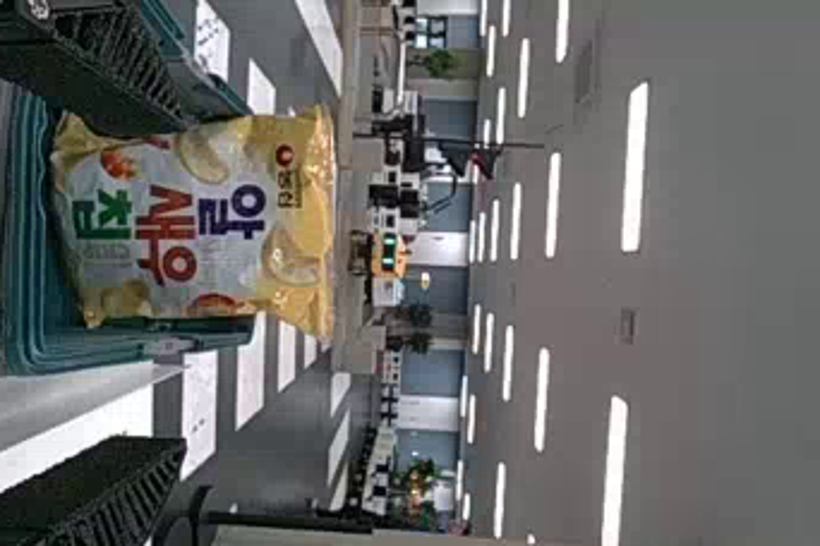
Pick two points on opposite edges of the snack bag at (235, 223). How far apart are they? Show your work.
Real size ≈ 21.5 cm
Endpoints: (61, 223), (332, 223)
Size in the image = 332 − 61 = 271 px
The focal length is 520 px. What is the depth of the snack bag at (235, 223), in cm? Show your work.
Distance = focal length × real size / size in the image = 520 × 21.5 / 271 = 41.3 cm
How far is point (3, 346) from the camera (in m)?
0.19
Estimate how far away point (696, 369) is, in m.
3.00
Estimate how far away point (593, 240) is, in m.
4.89
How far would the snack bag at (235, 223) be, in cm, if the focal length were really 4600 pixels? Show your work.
Distance = focal length × real size / size in the image = 4600 × 21.5 / 271 = 364.9 cm
